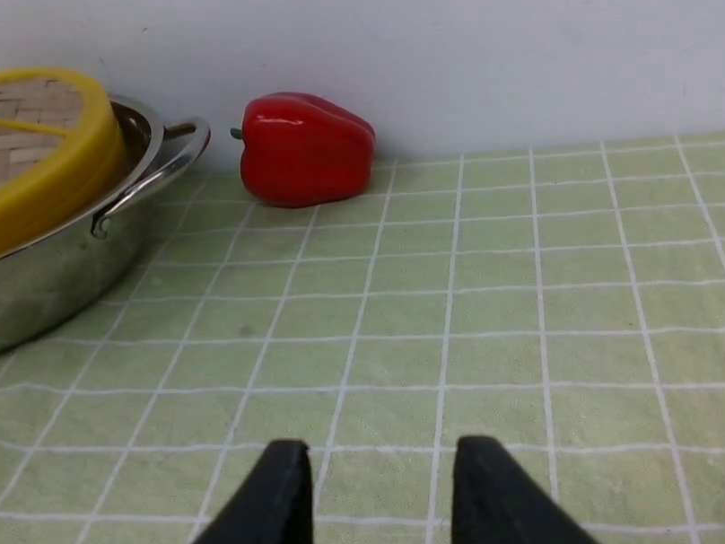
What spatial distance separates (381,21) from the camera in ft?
1.710

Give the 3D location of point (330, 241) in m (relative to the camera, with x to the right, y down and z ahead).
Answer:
(-0.019, -0.018, 0.493)

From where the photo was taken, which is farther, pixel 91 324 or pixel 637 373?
pixel 91 324

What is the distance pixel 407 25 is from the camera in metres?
0.521

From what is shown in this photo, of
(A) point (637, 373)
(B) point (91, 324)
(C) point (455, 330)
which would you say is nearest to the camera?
(A) point (637, 373)

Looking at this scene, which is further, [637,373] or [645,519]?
[637,373]

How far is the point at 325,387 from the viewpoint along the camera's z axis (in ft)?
1.247

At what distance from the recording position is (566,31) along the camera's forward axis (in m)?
0.513

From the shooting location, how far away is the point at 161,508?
33.0 centimetres

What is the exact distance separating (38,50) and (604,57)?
14.81 inches

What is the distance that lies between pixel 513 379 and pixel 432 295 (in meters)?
0.079

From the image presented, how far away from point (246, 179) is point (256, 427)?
0.691 ft

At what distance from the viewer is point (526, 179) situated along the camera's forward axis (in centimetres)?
52.2

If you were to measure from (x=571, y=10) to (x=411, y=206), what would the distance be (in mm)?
153

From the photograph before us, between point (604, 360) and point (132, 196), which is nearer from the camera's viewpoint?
point (604, 360)

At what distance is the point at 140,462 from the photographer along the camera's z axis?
0.355 meters

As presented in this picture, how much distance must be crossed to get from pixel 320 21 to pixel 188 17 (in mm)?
87

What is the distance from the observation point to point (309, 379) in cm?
38.7

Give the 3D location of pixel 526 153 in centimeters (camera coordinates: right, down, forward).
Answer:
(11.1, -8.0, 55.5)

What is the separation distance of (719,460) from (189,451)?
21.6 centimetres

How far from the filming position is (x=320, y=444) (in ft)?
1.140

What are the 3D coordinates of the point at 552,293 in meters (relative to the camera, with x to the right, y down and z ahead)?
(0.097, 0.011, 0.416)

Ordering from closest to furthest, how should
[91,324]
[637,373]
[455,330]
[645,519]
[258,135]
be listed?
[645,519] < [637,373] < [455,330] < [91,324] < [258,135]
